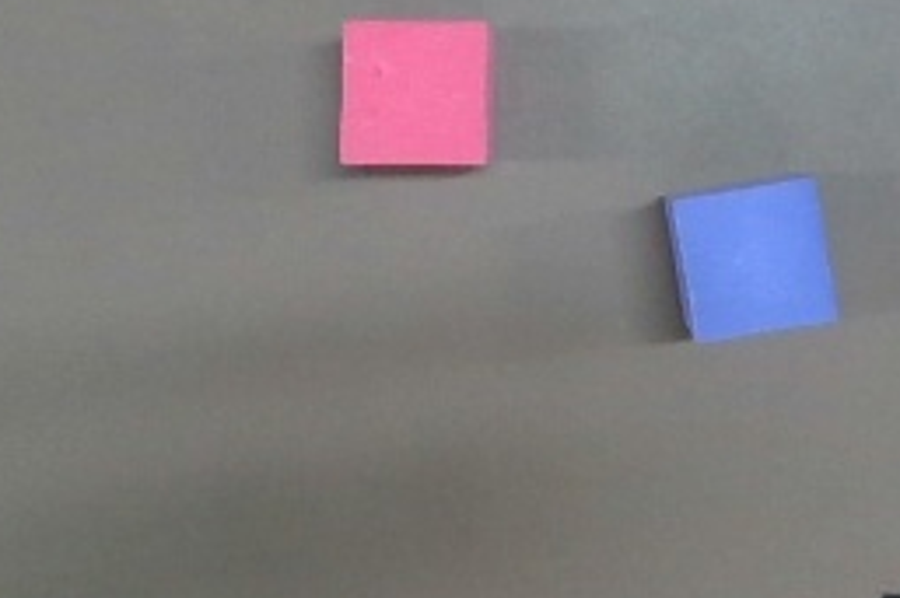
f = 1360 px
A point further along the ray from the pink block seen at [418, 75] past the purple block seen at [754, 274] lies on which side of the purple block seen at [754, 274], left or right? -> Right
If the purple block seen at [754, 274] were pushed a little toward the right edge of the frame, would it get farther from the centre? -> Yes
